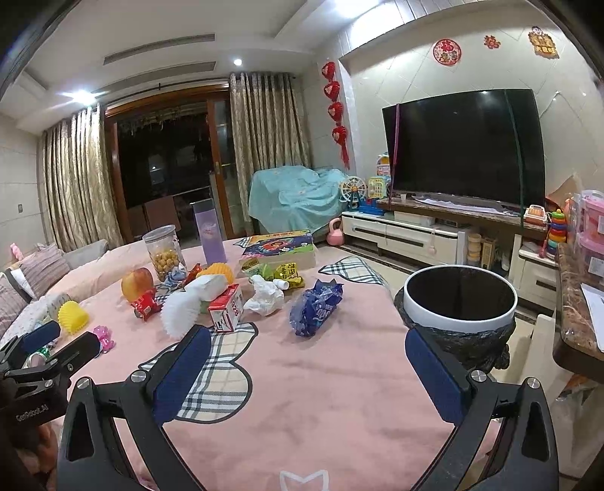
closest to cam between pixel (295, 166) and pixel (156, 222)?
Pixel (295, 166) is nearer the lens.

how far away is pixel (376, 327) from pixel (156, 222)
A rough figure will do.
I get 394 cm.

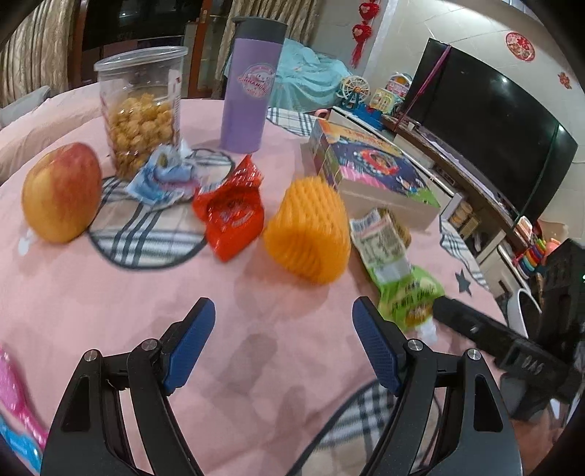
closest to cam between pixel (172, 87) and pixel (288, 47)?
Pixel (172, 87) is nearer the lens.

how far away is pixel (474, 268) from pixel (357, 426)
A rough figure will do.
I get 31 cm.

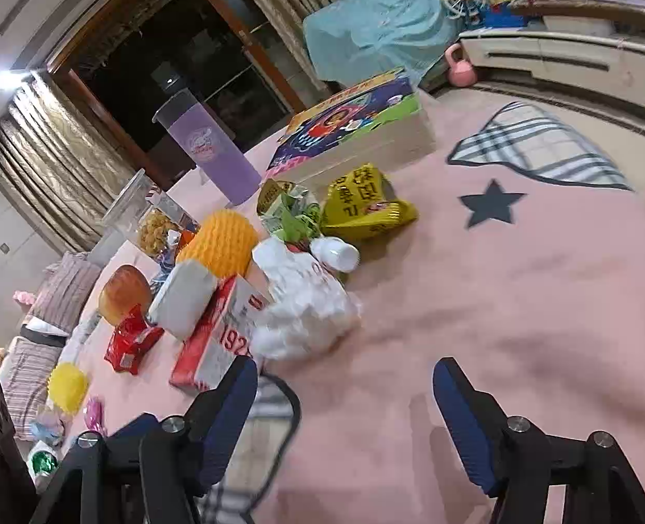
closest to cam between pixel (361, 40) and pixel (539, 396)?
Pixel (539, 396) is nearer the lens.

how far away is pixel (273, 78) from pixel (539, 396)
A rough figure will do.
I get 271 cm.

